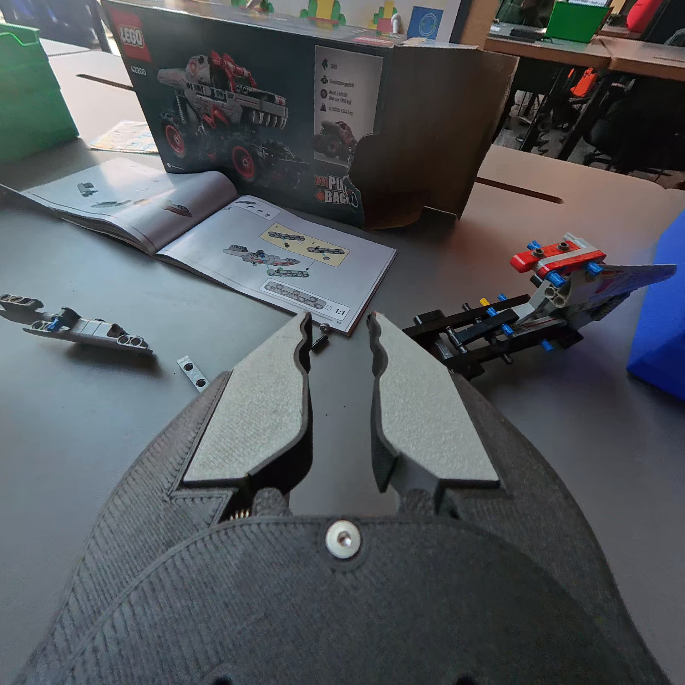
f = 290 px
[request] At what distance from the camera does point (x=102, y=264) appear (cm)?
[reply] 25.3 centimetres
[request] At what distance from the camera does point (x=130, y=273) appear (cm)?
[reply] 24.9 centimetres
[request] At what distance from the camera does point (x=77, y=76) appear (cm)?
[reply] 56.4 centimetres
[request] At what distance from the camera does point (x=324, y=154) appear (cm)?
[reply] 27.2 centimetres
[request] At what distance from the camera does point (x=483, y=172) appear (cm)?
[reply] 43.3 centimetres
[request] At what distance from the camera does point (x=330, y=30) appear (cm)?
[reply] 24.3 centimetres
